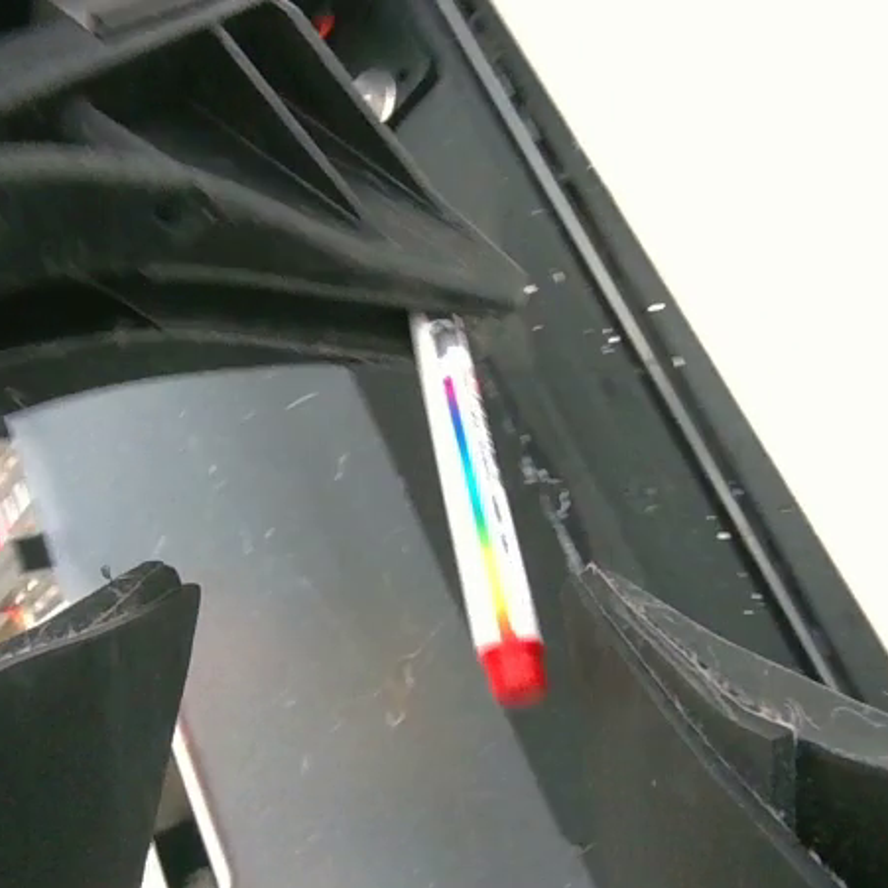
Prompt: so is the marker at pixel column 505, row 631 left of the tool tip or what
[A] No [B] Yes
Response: A

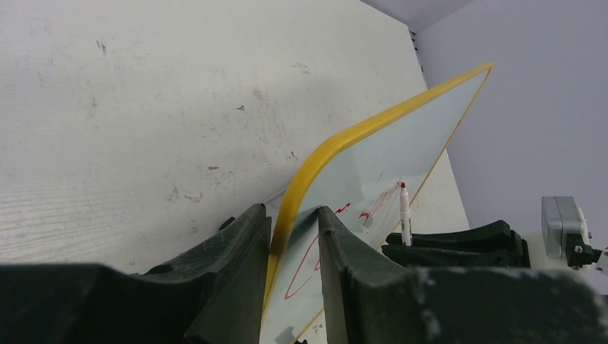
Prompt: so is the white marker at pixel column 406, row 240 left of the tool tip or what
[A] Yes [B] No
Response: B

